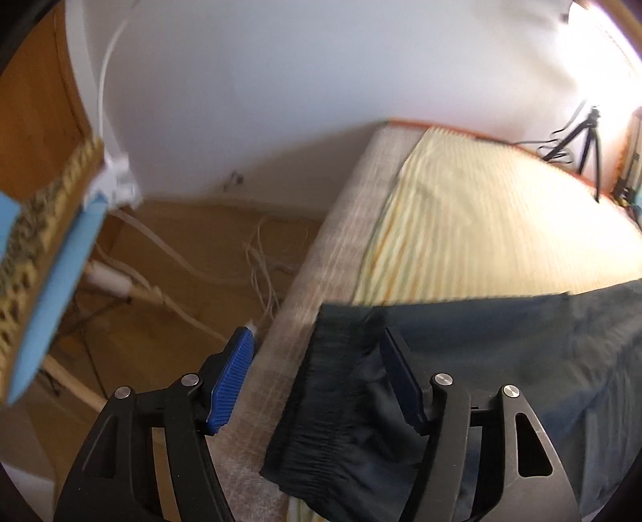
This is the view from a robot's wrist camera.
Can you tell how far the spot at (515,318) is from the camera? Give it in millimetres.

That's 117 mm.

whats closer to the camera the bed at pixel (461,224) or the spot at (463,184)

It looks like the bed at pixel (461,224) is nearer.

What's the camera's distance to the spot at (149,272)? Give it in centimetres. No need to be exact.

Depth: 67 cm.

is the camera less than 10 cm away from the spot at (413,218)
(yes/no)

No

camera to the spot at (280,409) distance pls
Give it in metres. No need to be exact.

Looks like 0.12 m.

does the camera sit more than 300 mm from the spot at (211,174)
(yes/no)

Yes

